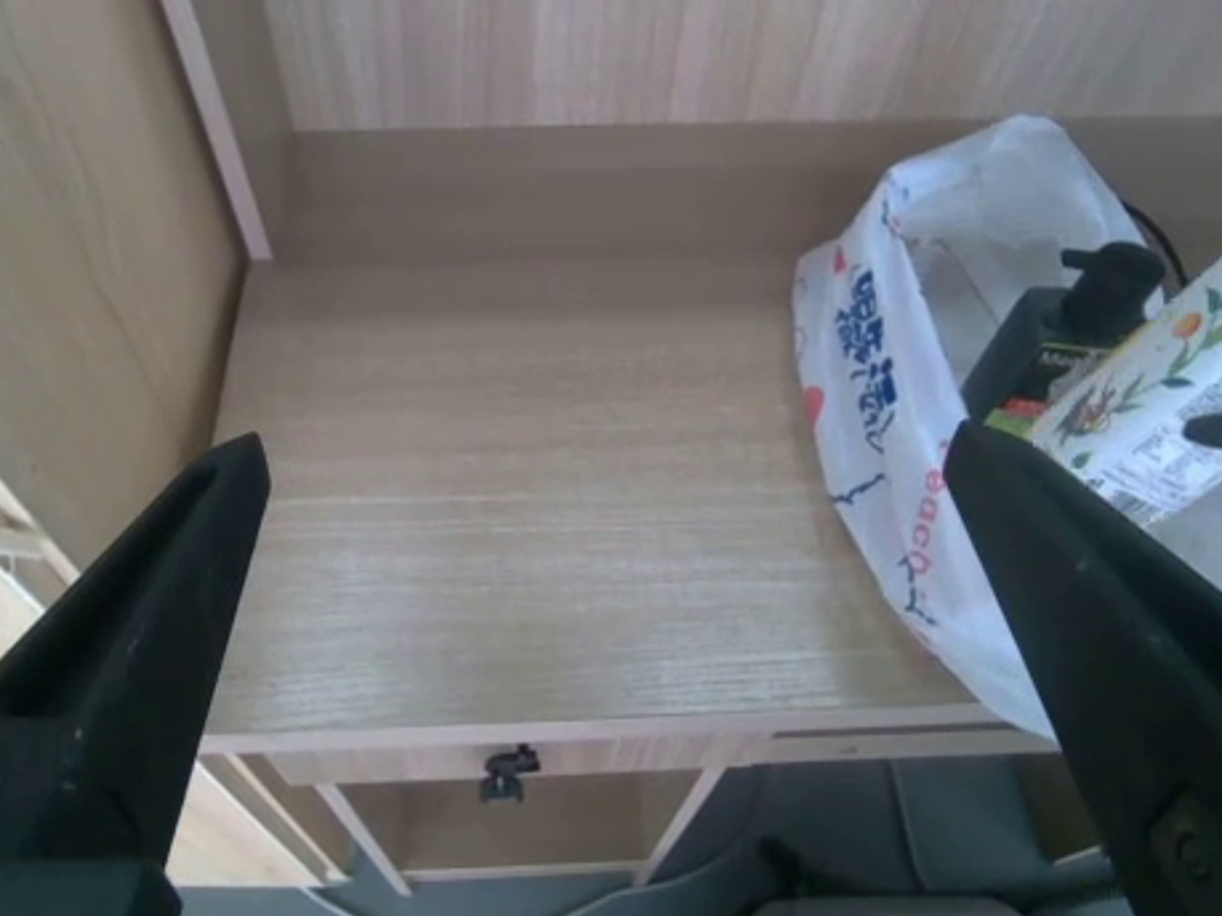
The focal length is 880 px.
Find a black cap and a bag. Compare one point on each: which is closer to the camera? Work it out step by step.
Black cap: pixel (1122, 275), depth ≈ 41.3 cm
Bag: pixel (909, 288), depth ≈ 45.5 cm
Comparison: 41.3 < 45.5
Closer to the camera: black cap
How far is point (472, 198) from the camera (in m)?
0.64
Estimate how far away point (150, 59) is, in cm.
46.0
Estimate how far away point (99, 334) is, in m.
0.42
